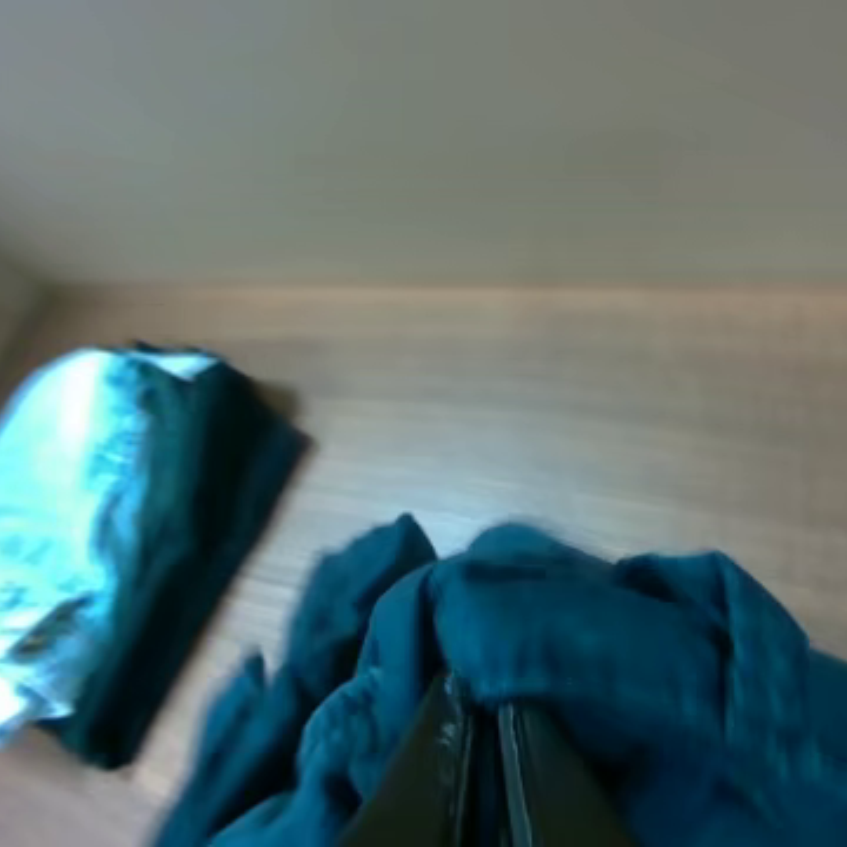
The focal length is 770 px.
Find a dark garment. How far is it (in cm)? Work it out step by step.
Pixel: (229, 450)
Edges: (58, 736), (245, 377)
Span in the image = sqrt((245 - 58)^2 + (736 - 377)^2) = 405 px
Real span: about 26.1 cm
Distance = focal length * real span / span in the image = 770 * 26.1 / 405 = 49.6 cm
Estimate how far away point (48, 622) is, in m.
0.479
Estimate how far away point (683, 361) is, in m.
0.432
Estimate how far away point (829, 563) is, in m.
0.344
